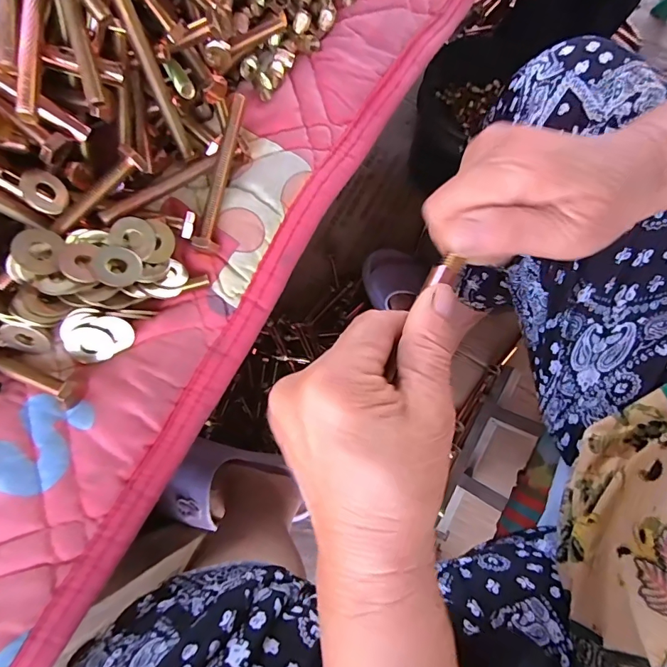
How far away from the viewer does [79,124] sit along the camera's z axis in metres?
0.230

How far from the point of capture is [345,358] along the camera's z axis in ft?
0.511

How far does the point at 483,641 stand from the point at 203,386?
0.733 ft

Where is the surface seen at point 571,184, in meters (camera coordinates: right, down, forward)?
(0.095, -0.059, 0.169)

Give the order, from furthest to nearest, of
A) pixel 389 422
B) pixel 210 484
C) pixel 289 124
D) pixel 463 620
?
pixel 210 484 → pixel 289 124 → pixel 463 620 → pixel 389 422

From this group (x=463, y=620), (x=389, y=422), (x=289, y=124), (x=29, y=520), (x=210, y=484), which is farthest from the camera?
(x=210, y=484)

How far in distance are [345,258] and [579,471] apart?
55.0 centimetres

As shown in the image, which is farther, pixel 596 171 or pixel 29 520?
pixel 29 520

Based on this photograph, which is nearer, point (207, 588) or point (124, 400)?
point (124, 400)

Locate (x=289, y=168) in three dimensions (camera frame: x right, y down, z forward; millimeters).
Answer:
(-29, -109, 282)

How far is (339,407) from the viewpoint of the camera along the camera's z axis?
0.149 metres

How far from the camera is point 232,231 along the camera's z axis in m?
0.268

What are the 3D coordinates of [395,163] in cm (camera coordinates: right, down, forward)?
(11.9, -32.6, 81.2)

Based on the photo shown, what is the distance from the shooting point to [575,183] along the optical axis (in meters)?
0.169

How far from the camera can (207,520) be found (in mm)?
509

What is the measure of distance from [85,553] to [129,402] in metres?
0.085

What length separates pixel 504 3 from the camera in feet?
2.896

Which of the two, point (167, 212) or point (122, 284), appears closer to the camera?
point (122, 284)

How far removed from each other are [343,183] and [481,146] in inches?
4.56

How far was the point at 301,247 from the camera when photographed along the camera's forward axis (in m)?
0.277

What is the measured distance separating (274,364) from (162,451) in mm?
413

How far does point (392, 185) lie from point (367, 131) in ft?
1.760

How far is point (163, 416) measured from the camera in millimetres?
249
